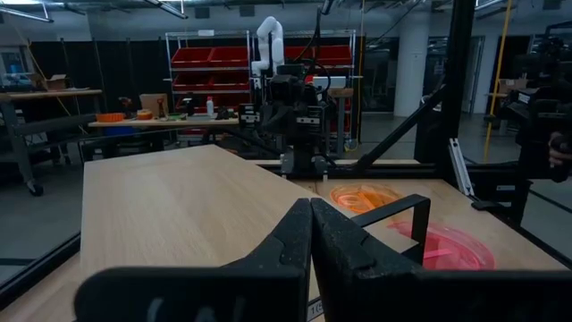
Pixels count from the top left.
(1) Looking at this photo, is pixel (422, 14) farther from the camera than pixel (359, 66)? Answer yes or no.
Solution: Yes.
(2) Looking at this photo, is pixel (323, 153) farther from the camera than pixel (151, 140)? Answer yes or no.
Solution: No.
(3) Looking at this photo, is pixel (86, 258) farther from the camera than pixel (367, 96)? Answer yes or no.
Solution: No.
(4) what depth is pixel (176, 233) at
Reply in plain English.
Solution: It's roughly 0.21 meters from the lens.
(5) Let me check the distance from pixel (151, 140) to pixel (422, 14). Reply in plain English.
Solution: I get 4.12 meters.
